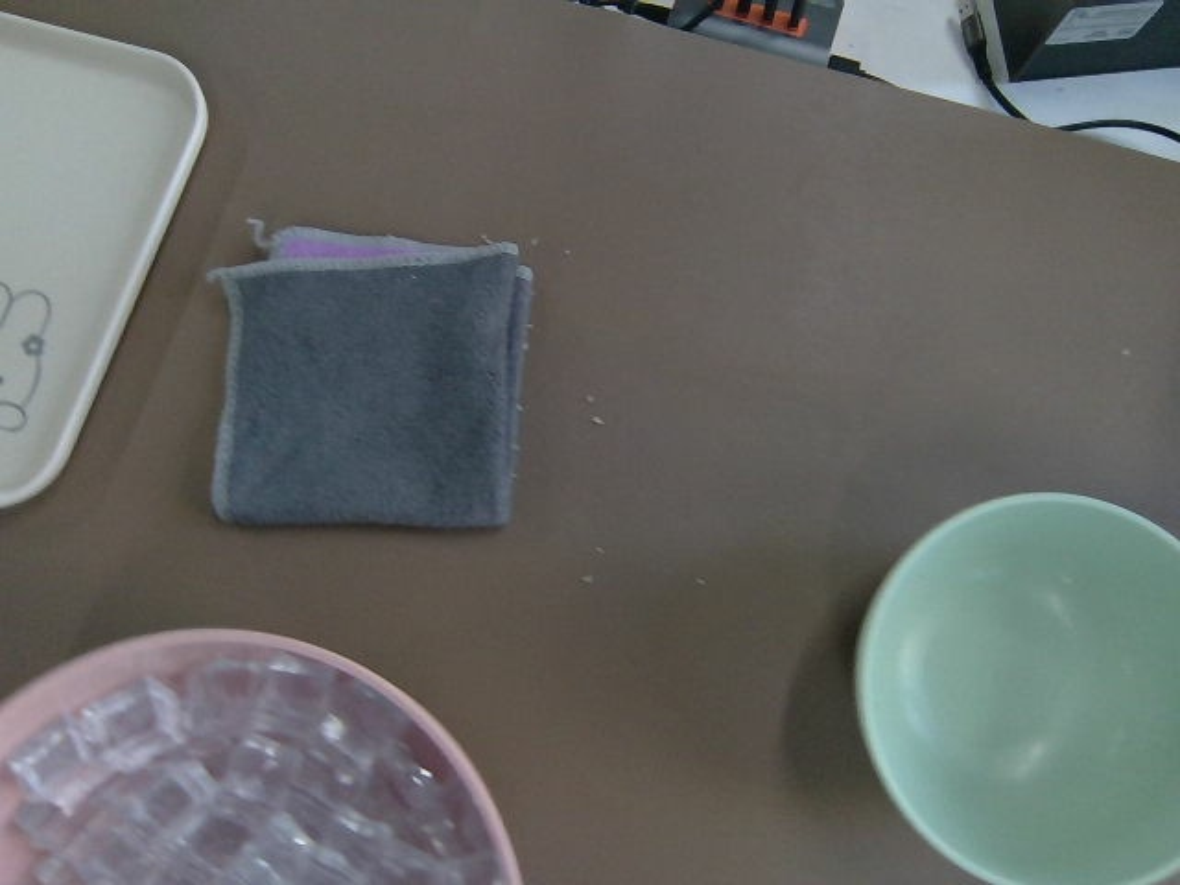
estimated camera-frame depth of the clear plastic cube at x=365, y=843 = 11 inches
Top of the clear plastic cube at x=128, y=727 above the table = 3 inches
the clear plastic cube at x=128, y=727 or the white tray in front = The clear plastic cube
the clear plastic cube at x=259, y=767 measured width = 1 inch
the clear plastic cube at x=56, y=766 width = 1 inch
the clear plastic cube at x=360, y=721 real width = 1 inch
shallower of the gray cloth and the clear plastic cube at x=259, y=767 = The clear plastic cube
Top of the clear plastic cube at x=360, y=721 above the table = 3 inches
